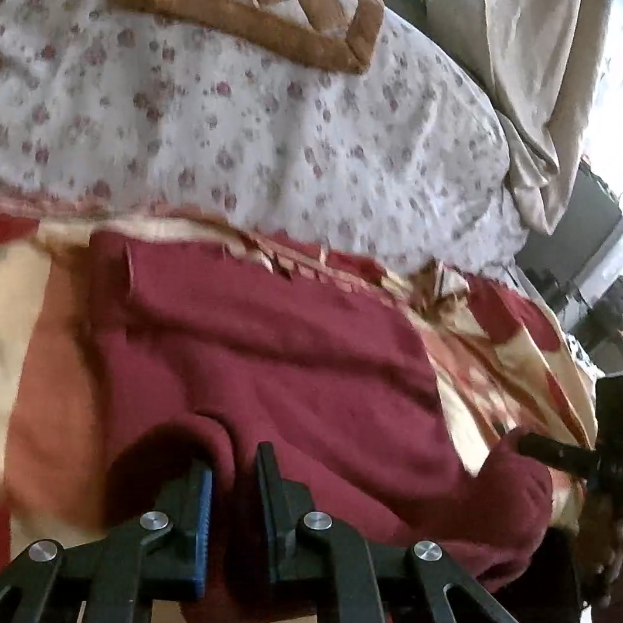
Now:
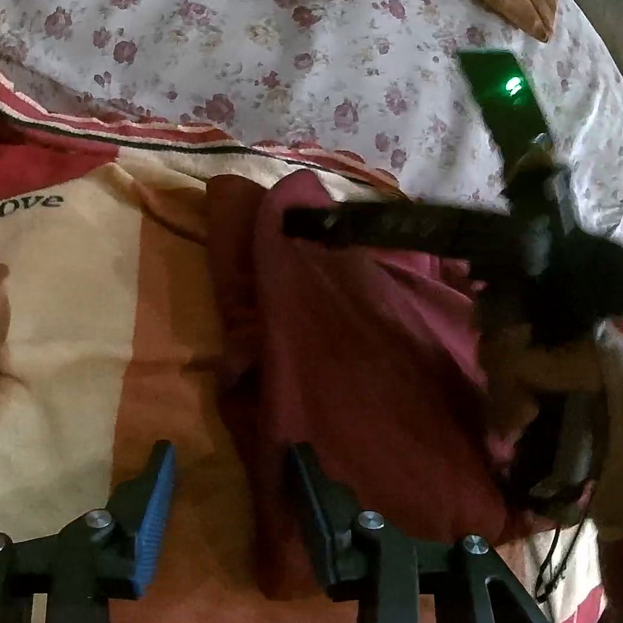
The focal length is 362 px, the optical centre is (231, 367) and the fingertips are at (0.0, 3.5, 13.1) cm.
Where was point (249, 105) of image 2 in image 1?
[119, 184]
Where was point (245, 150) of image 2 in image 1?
[115, 215]
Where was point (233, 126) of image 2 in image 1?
[110, 199]
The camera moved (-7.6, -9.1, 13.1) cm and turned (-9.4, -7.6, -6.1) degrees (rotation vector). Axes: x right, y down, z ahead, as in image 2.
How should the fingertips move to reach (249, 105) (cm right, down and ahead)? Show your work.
In image 1: (119, 184)
Lens distortion: too large to triangulate
Depth by eye: about 23.6 cm
Right of the camera: about 1.4 cm
Down from the camera: about -21.1 cm
Offset = (right, down, depth) - fingertips = (1.4, -21.1, 23.6) - (0.0, 3.5, 13.1) = (1.4, -24.6, 10.5) cm
Is that point where the fingertips would close? no
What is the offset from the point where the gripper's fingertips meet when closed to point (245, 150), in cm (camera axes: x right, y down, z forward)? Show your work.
In image 1: (115, 215)
Lens distortion: too large to triangulate
Depth by eye: about 23.6 cm
Right of the camera: about 1.1 cm
Down from the camera: about -16.2 cm
Offset = (right, down, depth) - fingertips = (1.1, -16.2, 23.6) - (0.0, 3.5, 13.1) = (1.1, -19.7, 10.5) cm
Is that point where the fingertips would close? no
